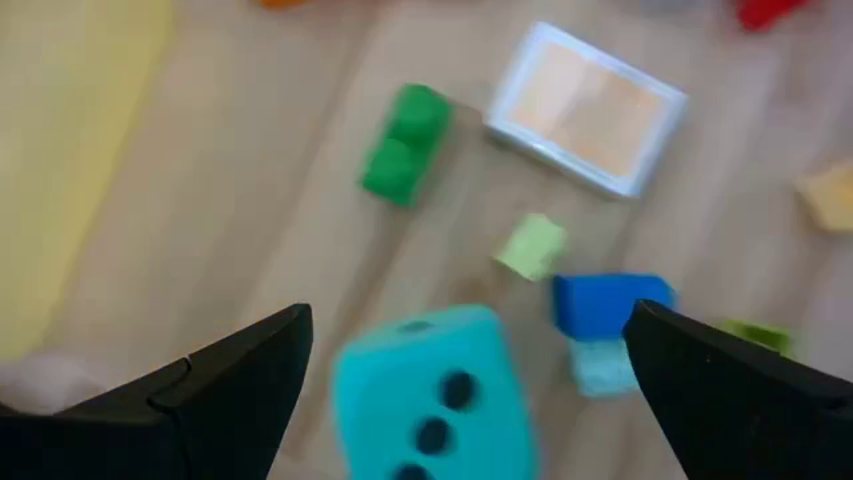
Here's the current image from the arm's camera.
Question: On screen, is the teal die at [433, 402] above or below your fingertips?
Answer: below

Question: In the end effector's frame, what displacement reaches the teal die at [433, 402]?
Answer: 0.9 cm left, 6.6 cm down, 4.7 cm forward

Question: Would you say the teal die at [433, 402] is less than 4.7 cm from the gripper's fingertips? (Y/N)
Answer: N

